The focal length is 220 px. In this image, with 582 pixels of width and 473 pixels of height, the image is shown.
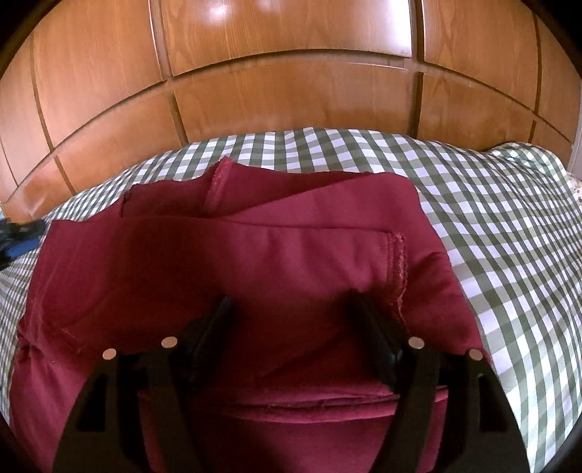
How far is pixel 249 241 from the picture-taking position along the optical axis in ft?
0.43

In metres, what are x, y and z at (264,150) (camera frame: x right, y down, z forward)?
(-0.034, -0.123, 0.276)

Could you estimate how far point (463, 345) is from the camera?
7.3cm

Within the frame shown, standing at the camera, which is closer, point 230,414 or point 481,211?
point 230,414

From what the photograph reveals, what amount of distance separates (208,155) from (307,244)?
237mm

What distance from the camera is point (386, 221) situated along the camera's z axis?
13.3cm

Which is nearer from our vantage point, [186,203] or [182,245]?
[182,245]

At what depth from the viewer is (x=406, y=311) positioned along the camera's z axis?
0.10 meters

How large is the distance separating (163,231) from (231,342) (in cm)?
8.9

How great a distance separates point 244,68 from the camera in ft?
0.84

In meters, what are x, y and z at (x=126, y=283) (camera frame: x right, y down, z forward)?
(-0.112, 0.026, 0.121)

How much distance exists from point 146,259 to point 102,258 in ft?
0.18

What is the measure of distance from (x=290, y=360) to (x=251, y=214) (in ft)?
0.30

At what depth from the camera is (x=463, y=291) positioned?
11.5cm

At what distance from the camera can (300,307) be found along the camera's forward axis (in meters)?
0.11

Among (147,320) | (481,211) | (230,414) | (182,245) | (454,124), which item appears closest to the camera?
(230,414)

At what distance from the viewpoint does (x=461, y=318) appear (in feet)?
0.27

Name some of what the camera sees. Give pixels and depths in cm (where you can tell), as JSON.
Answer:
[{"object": "stitched hem", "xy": [398, 269], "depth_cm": 11.4}, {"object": "wooden panels", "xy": [291, 91], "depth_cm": 28.6}, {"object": "garment", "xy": [255, 262], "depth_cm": 12.4}, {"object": "checked cover", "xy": [491, 237]}]
